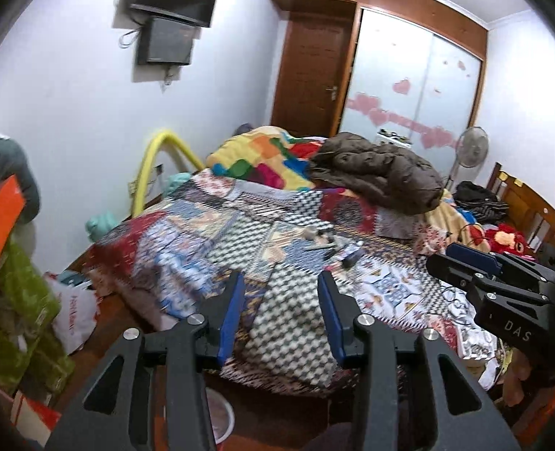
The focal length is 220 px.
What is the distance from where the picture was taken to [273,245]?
0.579 metres

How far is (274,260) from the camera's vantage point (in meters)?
0.534

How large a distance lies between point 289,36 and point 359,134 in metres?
1.704

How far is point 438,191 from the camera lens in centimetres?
57.2

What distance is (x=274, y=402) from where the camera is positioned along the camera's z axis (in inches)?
23.55

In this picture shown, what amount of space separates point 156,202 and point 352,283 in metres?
1.368

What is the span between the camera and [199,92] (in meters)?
1.410

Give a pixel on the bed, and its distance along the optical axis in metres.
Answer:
(165, 249), 0.440 metres

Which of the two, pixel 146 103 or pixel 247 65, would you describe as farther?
pixel 247 65

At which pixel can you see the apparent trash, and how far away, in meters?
(332,247), 0.598 meters

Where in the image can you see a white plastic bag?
[76,316]

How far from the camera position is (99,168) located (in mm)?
843

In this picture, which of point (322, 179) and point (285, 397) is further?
point (322, 179)

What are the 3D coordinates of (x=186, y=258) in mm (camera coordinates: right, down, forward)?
(-195, 71, 447)

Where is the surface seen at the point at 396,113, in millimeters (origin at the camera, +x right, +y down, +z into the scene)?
(1244, -1173, 1878)

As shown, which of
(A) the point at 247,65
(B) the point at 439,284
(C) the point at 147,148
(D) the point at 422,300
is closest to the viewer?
(D) the point at 422,300

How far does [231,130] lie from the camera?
7.054 ft

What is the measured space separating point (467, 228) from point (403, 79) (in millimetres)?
1850

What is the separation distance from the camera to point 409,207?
26.73 inches

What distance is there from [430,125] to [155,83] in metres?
2.537
